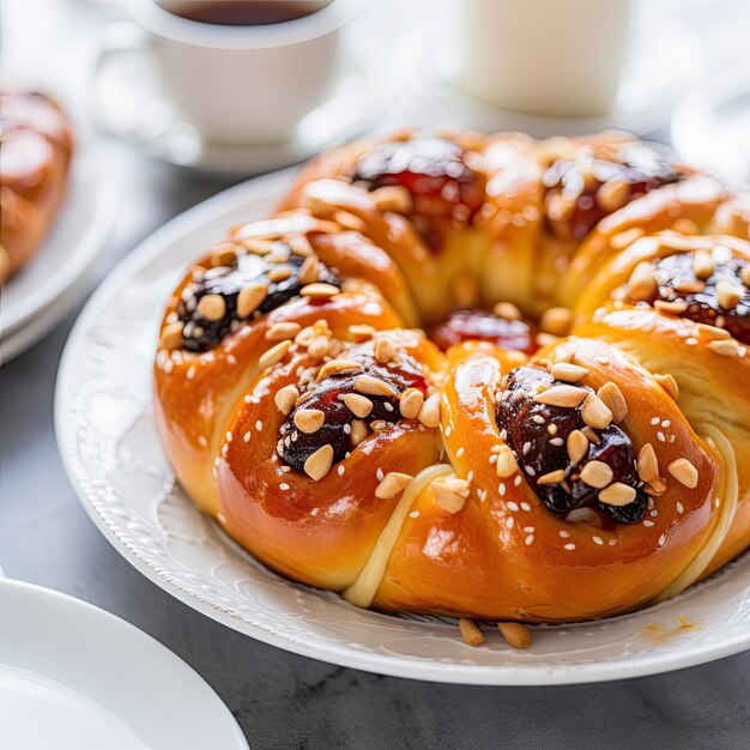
Q: Less than 30 cm between the lens and the white saucer at pixel (630, 112)?
A: no
Q: How far is the spot at (248, 603) from me, looking through this camera? Answer in centimeters.
A: approximately 55.3 cm
Q: In this image, is the spot at (342, 512) over 30 cm away from the camera?
A: yes
Q: Is the camera closer to the spot at (610, 448) than to the spot at (350, 7)?
A: yes
Q: Length of the straight line joining the spot at (342, 512) and the white saucer at pixel (630, 112)? Answer in centimeters.
A: approximately 31.9 cm
